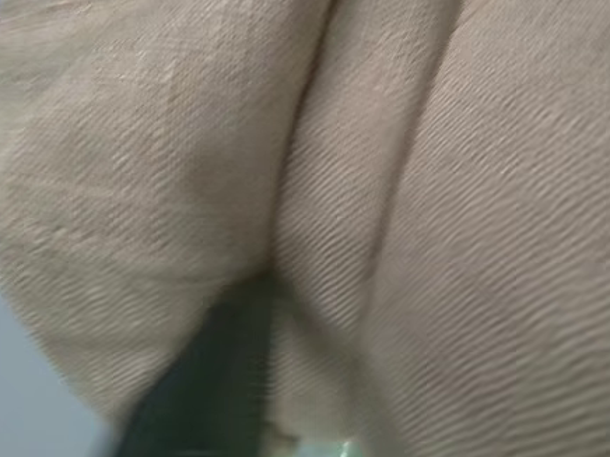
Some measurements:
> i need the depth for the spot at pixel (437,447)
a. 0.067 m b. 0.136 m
a
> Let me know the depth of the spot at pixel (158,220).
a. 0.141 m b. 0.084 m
b
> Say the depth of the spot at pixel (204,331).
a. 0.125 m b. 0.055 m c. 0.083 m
c
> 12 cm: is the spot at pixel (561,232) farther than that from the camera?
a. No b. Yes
a
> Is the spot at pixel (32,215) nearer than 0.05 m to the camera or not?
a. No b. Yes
a
